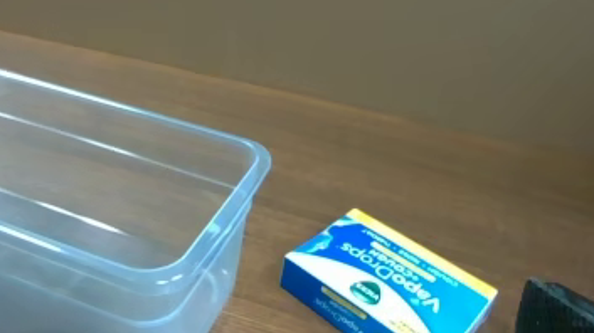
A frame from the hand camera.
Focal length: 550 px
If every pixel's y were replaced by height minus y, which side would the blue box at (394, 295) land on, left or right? right
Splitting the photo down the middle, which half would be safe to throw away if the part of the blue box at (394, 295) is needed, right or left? left
